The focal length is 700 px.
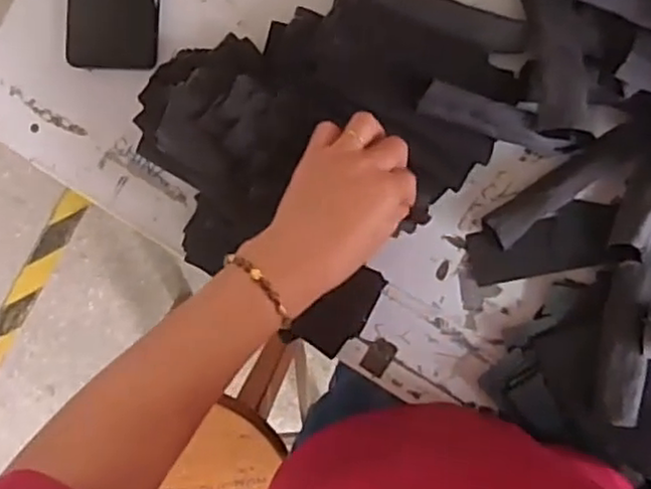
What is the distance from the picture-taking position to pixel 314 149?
490mm

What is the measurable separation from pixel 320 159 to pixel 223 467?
0.47 meters

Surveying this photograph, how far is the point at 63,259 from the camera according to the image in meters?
1.44

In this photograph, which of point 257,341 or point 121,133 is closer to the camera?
point 257,341

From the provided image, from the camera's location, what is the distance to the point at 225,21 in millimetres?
578

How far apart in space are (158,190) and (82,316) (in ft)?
3.05

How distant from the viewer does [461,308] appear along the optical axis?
0.60 m

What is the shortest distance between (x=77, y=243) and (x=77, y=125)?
2.933 ft

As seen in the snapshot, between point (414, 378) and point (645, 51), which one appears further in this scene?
point (414, 378)

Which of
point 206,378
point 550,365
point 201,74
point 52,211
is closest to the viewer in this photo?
point 206,378

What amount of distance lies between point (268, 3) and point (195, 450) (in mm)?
523

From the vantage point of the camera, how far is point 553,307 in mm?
590

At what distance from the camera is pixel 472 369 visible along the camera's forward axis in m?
0.61

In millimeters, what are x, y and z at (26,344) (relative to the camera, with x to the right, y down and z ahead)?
(-634, 213, 1446)

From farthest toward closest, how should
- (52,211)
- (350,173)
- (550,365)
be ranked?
(52,211)
(550,365)
(350,173)

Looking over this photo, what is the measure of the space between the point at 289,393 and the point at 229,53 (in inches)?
33.02

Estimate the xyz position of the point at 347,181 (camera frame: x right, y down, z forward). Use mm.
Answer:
(15, -42, 468)

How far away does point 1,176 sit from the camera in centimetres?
141.3

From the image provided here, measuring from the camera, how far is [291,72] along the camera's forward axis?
544 mm

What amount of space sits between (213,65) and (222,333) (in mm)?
229

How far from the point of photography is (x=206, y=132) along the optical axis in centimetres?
50.0

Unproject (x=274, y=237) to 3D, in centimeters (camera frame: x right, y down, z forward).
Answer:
(-3.5, -0.5, 46.9)

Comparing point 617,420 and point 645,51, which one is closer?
point 645,51
